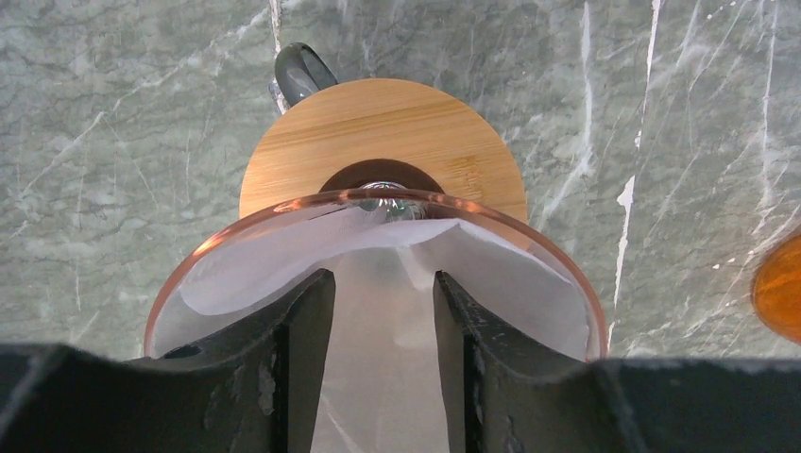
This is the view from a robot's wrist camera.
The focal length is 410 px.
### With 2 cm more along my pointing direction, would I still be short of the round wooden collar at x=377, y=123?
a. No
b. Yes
b. Yes

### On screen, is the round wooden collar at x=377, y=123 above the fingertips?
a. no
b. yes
b. yes

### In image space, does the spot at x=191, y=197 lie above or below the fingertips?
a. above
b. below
a. above

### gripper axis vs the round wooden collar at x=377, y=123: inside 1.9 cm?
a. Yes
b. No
b. No

